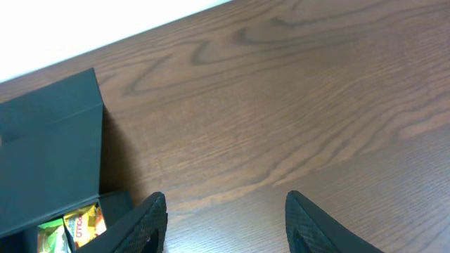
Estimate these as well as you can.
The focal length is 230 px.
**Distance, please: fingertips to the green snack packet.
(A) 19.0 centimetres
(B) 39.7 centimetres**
B

